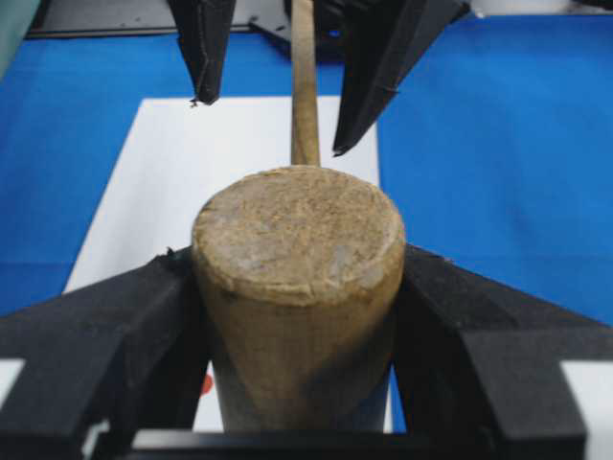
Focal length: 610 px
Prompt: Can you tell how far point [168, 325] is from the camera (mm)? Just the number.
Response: 111

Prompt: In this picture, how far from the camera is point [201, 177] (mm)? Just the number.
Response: 525

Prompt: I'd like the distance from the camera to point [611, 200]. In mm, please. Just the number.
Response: 481

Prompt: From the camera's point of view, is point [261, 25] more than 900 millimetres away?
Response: No

